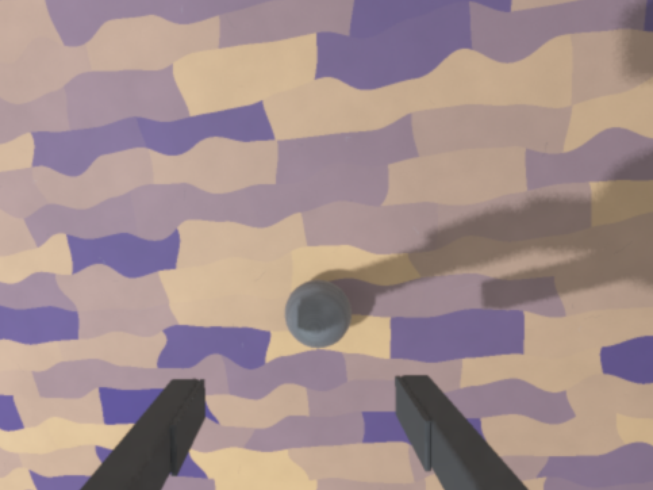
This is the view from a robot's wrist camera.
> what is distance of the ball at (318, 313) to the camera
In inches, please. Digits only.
7.8
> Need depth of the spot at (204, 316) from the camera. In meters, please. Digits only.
0.246
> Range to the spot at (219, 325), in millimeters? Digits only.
247
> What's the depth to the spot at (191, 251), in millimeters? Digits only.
235
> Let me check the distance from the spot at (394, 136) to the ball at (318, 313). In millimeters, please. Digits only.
108
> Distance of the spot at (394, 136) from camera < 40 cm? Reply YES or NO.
YES
